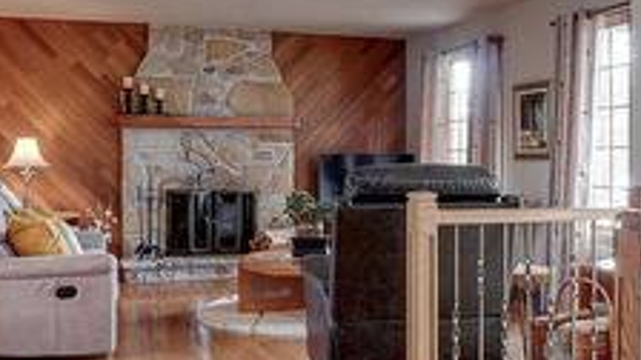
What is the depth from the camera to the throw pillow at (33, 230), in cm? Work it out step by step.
Opposite edges: (6, 233), (64, 233)
True size across the view ≈ 35.2 cm
Apparent size = 64 − 6 = 58 px
Focal length ≈ 820 px
Distance = focal length × true size / apparent size = 820 × 35.2 / 58 = 497.7 cm
